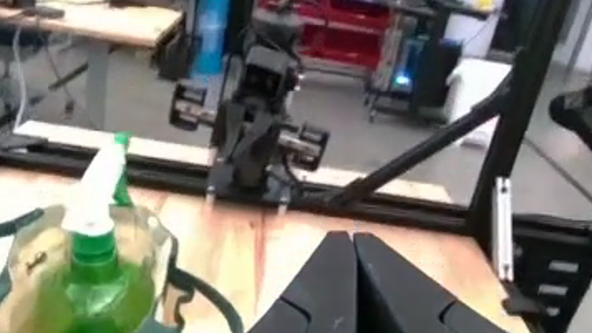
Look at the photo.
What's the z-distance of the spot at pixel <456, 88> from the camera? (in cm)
379 cm
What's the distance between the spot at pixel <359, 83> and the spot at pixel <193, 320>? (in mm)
4384 mm
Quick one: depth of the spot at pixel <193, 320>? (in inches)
22 in
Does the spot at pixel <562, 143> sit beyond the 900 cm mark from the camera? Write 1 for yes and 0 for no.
0
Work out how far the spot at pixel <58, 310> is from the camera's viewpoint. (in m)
0.40 m
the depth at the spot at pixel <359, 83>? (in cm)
479 cm
